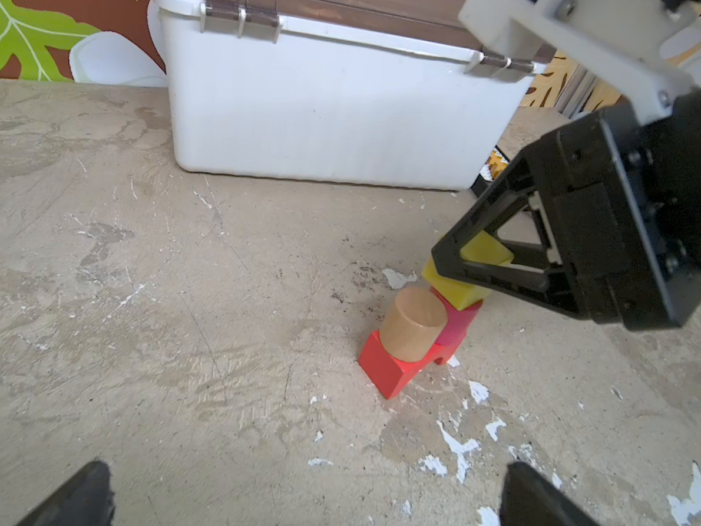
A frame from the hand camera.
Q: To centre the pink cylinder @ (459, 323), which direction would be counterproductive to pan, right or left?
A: Left
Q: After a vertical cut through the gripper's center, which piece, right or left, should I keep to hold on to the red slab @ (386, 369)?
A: Right
